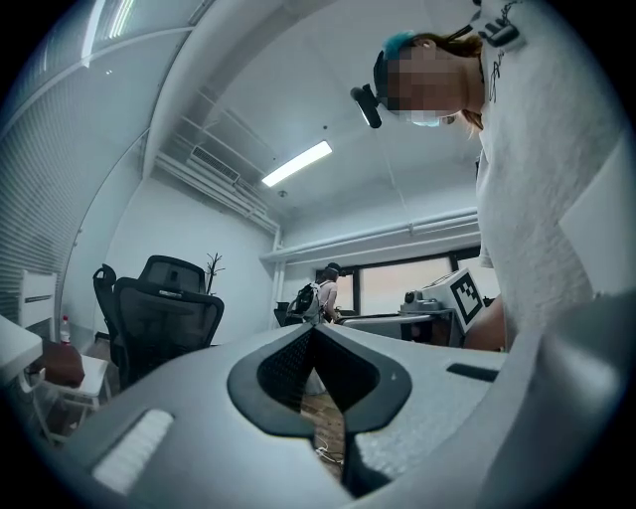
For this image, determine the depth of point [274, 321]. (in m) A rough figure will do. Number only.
2.9
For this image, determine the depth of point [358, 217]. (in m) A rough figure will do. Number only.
2.5
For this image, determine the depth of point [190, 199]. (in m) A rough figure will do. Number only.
2.1
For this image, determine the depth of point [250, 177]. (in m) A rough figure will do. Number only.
2.5
